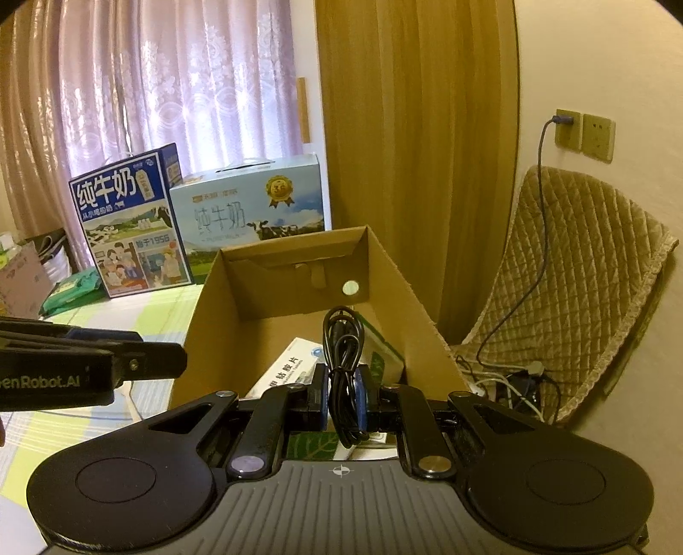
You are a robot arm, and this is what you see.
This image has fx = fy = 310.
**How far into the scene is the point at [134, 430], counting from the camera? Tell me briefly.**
From where the picture was taken, the point at [134, 430] is about 5.9 cm away.

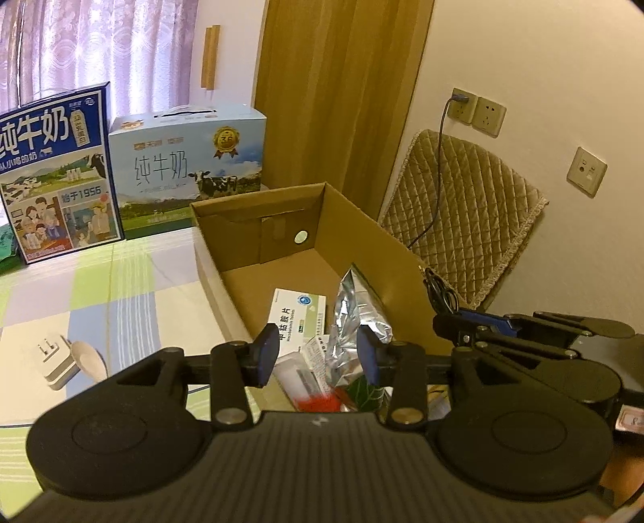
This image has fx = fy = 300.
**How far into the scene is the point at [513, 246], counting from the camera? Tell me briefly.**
From where the picture was taken, the point at [513, 246] is about 59.7 cm away.

